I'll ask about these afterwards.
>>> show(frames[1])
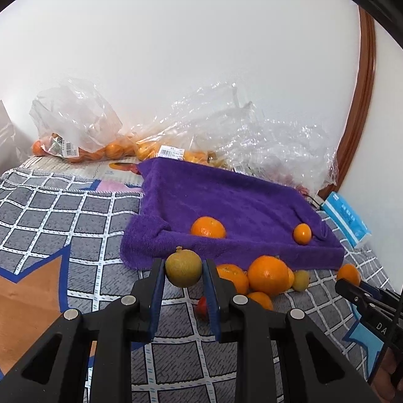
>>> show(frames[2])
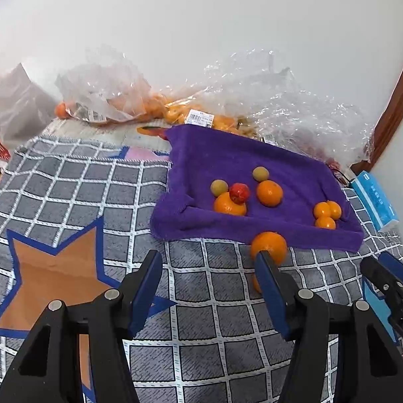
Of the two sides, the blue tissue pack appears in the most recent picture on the right.
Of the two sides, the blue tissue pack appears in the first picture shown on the right.
